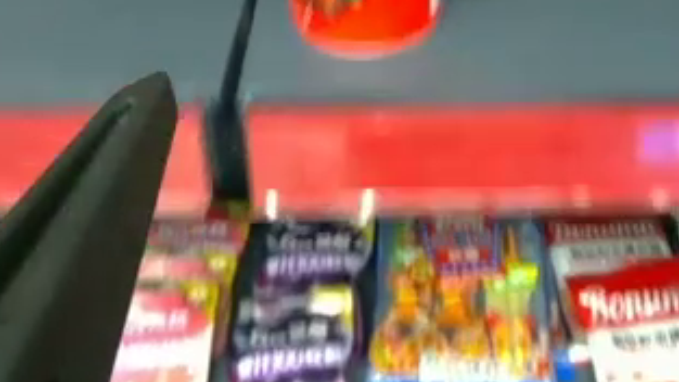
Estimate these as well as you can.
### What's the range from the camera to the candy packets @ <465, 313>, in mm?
Around 632 millimetres.

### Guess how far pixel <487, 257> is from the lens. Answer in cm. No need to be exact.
66 centimetres from the camera.

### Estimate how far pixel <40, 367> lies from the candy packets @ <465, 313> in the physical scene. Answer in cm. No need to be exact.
~58 centimetres

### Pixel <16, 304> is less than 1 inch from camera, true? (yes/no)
No

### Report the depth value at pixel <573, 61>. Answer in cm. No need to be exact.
It's roughly 28 centimetres from the lens.

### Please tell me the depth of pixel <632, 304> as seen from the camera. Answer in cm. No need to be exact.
It's 61 centimetres away.

